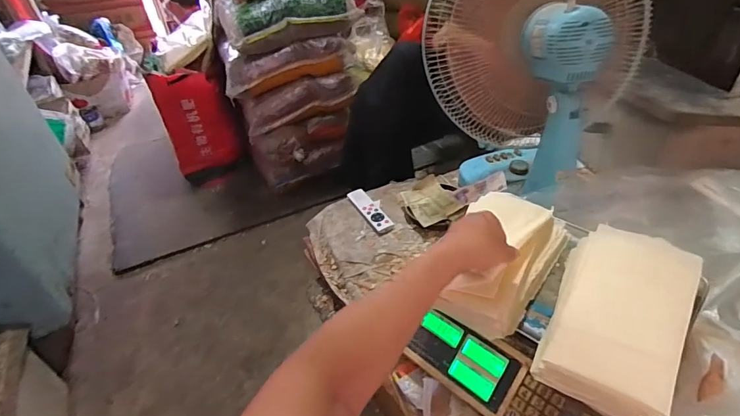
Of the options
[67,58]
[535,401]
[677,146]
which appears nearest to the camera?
[535,401]

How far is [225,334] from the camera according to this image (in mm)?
1282

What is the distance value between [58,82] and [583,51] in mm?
2496

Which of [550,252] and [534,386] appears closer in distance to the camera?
[534,386]

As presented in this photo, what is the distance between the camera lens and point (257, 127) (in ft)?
5.050

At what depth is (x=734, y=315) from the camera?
0.656 metres

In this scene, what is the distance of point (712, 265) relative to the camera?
0.737 meters

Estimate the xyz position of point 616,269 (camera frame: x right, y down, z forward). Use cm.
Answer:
(30.3, 7.6, 52.3)

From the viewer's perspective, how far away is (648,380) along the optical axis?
419 millimetres

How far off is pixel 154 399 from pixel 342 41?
1264 millimetres

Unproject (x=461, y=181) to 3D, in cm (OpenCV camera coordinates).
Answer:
(20.9, -6.0, 97.5)

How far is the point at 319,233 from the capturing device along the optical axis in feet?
3.015

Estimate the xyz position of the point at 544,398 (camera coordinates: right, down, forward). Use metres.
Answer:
(0.214, 0.234, 0.522)

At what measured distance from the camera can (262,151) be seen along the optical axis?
1.615 meters

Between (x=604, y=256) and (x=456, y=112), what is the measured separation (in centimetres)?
41.4

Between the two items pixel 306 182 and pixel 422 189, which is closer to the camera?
pixel 422 189

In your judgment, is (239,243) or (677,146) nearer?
(677,146)

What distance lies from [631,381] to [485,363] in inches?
7.45

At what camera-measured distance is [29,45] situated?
2057 mm

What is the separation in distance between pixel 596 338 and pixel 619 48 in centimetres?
60.4

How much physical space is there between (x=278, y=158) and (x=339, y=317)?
1.347m

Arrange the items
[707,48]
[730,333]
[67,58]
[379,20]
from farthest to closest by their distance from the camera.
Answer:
[67,58] → [379,20] → [707,48] → [730,333]

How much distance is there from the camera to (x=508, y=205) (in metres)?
0.696
